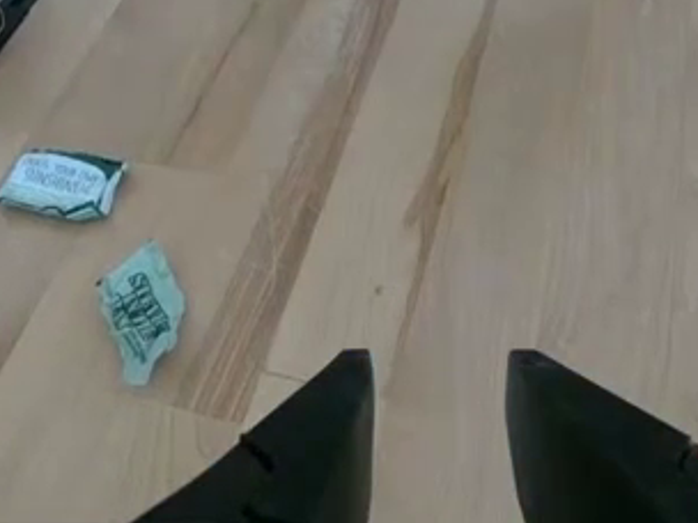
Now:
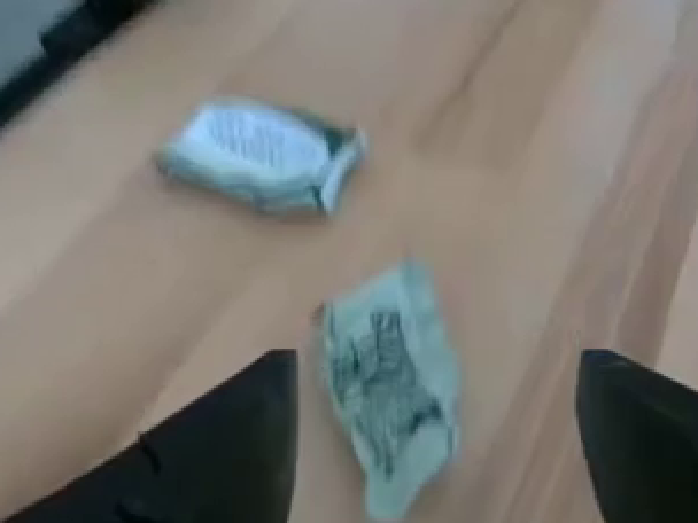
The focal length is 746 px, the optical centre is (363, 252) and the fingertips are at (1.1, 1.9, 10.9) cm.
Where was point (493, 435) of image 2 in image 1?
[205, 331]
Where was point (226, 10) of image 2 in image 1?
[32, 70]
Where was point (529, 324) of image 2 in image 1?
[227, 267]
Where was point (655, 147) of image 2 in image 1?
[313, 139]
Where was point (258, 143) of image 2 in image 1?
[58, 175]
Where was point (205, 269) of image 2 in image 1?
[34, 263]
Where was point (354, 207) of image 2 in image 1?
[123, 208]
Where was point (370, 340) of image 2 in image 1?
[131, 292]
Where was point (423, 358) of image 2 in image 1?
[162, 297]
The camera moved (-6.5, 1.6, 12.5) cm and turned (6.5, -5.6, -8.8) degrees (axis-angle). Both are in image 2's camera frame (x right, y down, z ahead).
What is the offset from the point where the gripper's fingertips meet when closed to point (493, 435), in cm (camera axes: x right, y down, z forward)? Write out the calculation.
Same point in image 1: (205, 331)
Lens distortion: small
Corrected for the turn = (205, 331) rotated by (-6.5, 5.6, 8.8) degrees = (261, 396)
Shift in x = 261 - 493 = -232 px
Pixels from centre = 261 - 363 = -102 px
Depth = (focal length × move right - pixels from centre × move ahead) / shift = (746 × (-6.5) - (-102) × 12.5) / (-232) = (-4849 - (-1275)) / (-232) = -3574 / (-232) = 15.4 cm
Right of the camera = (x - centre x) × depth / focal length = (493 - 363) × 15.4 / 746 = 2.7 cm
Down from the camera = (y - centre y) × depth / focal length = (435 - 252) × 15.4 / 746 = 3.8 cm
From the fingertips = (right, down, depth) - fingertips = (2.7, 3.8, 15.4) - (1.1, 1.9, 10.9) = (1.6, 1.9, 4.5) cm
Between the fingers? no
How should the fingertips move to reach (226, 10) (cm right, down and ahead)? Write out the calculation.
Same point in image 1: (32, 70)
Lens distortion: small
Corrected for the turn = (32, 70) rotated by (-6.5, 5.6, 8.8) degrees = (145, 122)
Shift in y = 122 - 10 = 112 px
Pixels from centre = 122 - 252 = -130 px
Depth = (focal length × move down - pixels from centre × move ahead) / shift = (746 × 1.6 - (-130) × 12.5) / 112 = (1193.6 - (-1625)) / 112 = 2818.6 / 112 = 25.2 cm
Right of the camera = (x - centre x) × depth / focal length = (226 - 363) × 25.2 / 746 = -4.6 cm
Down from the camera = (y - centre y) × depth / focal length = (10 - 252) × 25.2 / 746 = -8.2 cm
From the fingertips = (right, down, depth) - fingertips = (-4.6, -8.2, 25.2) - (1.1, 1.9, 10.9) = (-5.7, -10.1, 14.3) cm
Between the fingers? no
